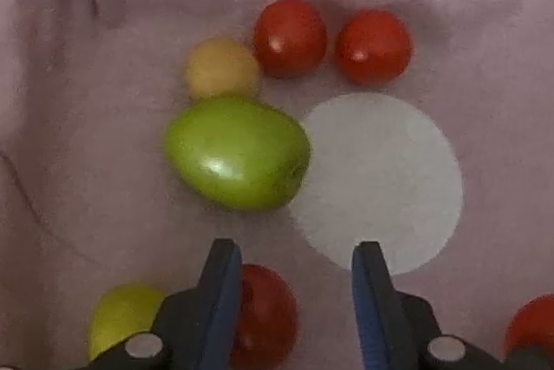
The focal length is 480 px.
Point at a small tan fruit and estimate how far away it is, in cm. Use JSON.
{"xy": [223, 68], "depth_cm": 15.4}
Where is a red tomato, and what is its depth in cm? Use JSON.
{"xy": [265, 318], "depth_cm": 12.1}
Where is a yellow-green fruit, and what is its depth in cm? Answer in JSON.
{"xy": [123, 318], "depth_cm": 10.6}
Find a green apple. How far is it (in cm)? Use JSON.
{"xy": [237, 152], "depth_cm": 13.4}
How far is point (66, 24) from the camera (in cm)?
15.5
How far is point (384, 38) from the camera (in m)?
0.175
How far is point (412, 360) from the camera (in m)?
0.076
